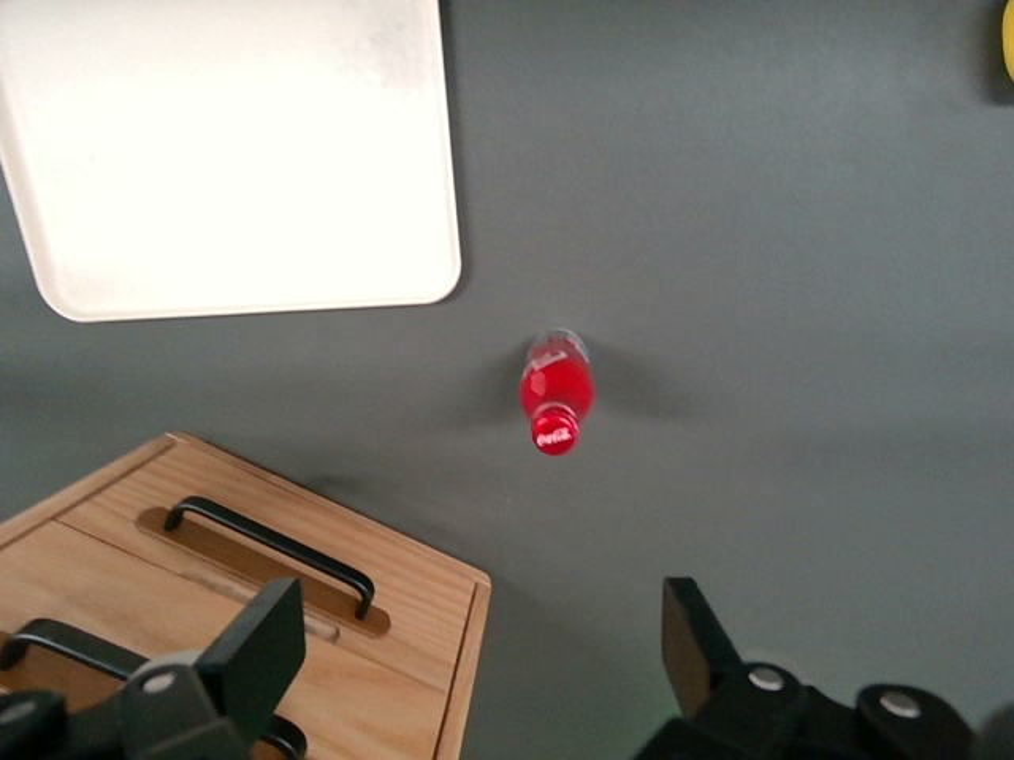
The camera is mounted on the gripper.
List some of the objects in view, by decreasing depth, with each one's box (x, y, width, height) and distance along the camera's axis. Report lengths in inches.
1. white tray: [0, 0, 461, 321], 19.7 in
2. red bottle: [520, 329, 74, 127], 15.9 in
3. wooden drawer box: [0, 434, 490, 326], 15.7 in

